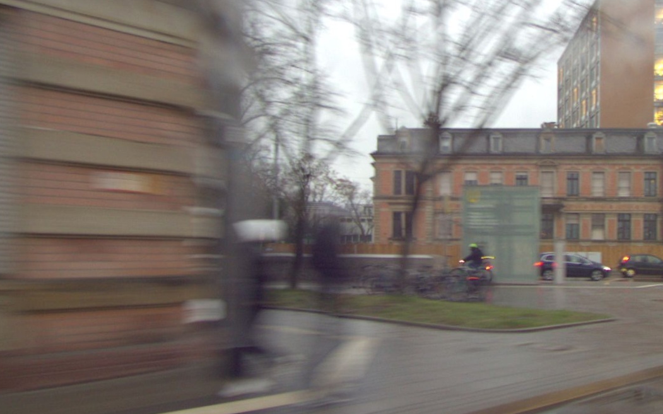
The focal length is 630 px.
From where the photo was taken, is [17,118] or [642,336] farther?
[642,336]

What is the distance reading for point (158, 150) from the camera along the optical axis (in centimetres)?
682

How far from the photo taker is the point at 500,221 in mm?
26303

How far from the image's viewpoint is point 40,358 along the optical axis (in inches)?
239

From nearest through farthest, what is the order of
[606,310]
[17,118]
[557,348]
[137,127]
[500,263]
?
[17,118] → [137,127] → [557,348] → [606,310] → [500,263]

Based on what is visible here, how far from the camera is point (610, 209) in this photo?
60379 mm

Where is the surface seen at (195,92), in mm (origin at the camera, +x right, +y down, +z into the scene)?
(-1446, -1191, 7131)

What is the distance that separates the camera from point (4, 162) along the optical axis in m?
6.29

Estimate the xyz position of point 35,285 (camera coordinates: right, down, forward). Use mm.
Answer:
(-2684, 707, 6100)

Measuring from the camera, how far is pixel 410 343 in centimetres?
880

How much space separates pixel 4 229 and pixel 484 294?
48.6 ft

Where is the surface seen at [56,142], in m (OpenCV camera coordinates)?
(-2.54, -0.56, 6.27)

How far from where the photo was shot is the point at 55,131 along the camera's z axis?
20.6ft

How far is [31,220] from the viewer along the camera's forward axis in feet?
20.0

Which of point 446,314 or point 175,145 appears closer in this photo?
point 175,145

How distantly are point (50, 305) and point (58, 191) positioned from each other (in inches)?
41.0

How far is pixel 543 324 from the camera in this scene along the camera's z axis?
10921 mm

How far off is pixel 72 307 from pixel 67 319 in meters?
0.11

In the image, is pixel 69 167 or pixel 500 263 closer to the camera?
pixel 69 167

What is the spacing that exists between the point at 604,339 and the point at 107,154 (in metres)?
7.74

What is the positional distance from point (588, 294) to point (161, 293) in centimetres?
1592

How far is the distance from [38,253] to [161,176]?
4.51 ft

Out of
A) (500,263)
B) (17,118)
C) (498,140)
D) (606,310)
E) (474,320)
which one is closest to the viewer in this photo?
(17,118)
